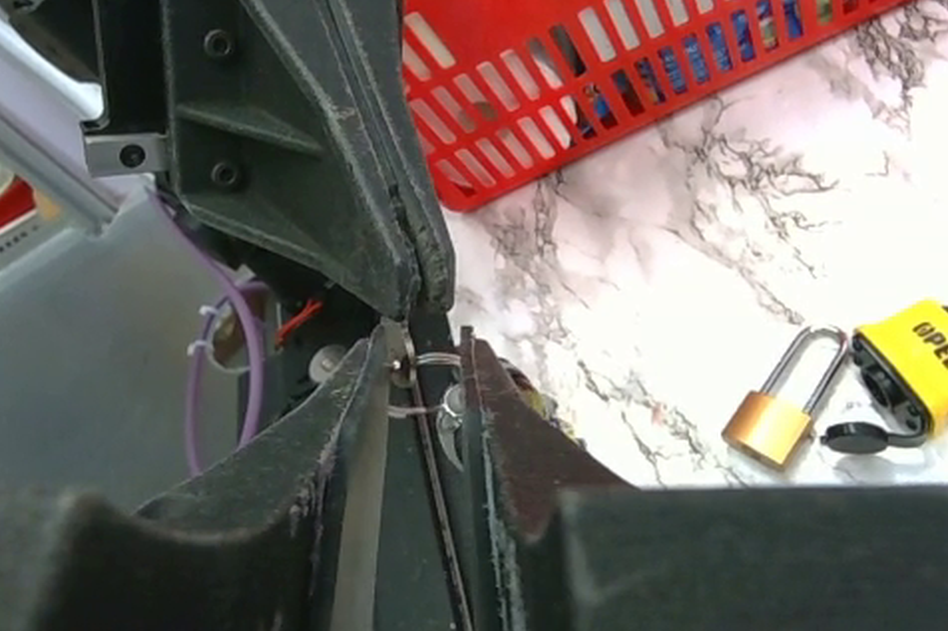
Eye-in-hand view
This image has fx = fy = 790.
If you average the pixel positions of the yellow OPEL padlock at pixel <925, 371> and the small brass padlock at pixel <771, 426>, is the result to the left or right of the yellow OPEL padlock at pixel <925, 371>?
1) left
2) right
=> 1
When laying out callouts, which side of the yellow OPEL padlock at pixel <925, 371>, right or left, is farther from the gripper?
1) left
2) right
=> 2
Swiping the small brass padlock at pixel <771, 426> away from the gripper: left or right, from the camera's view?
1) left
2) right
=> 2
